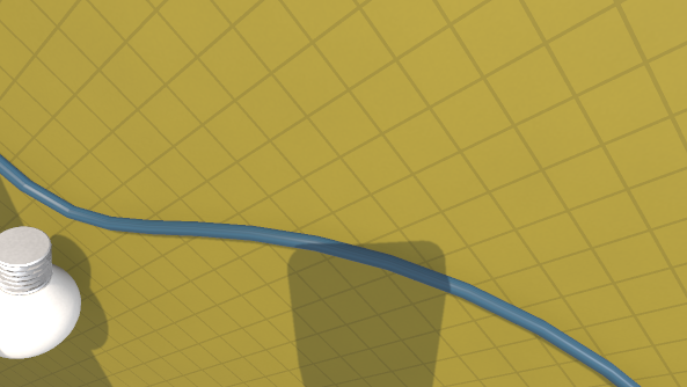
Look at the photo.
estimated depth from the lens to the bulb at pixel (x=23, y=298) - 0.134 m
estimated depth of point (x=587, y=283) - 0.108 m
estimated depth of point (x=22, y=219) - 0.147 m
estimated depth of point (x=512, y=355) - 0.129 m
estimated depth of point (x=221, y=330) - 0.156 m
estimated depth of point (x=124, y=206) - 0.132 m
